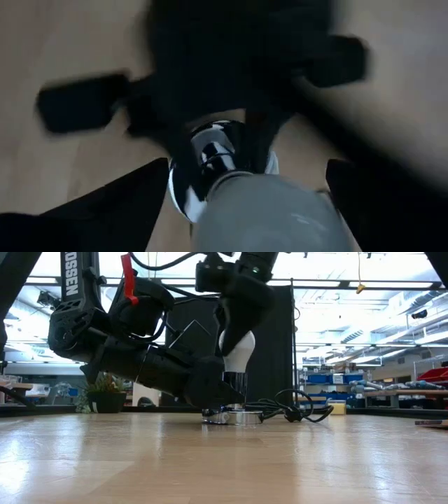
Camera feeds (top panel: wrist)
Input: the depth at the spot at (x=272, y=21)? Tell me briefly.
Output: The depth is 69 millimetres.
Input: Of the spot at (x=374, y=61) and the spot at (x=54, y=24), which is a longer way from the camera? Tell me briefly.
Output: the spot at (x=374, y=61)
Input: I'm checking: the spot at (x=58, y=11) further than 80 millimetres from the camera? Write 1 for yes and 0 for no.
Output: 1
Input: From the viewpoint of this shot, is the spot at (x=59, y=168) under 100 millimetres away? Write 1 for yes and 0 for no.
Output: 0
